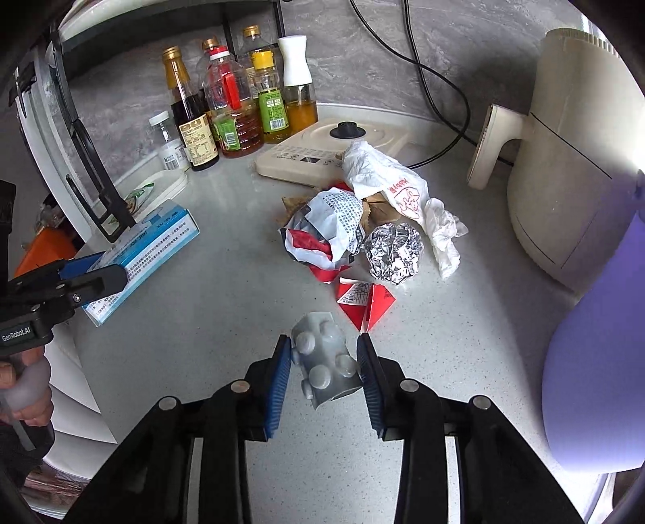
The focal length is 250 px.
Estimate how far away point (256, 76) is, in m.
0.313
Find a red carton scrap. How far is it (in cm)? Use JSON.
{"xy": [365, 302], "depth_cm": 18.9}
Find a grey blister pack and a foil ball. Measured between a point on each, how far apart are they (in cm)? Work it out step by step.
Grey blister pack: at (325, 363), depth ≈ 10.8 cm
Foil ball: at (393, 250), depth ≈ 18.1 cm
Offset across the image ≈ 7.9 cm
Depth offset = 18.1 - 10.8 = 7.3 cm
Total distance = √(offset across the image² + depth offset²) = √(7.9² + 7.3²) = 10.8 cm
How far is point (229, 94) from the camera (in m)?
0.300
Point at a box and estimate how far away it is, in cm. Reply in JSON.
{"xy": [149, 250], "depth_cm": 13.4}
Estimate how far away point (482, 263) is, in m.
0.204
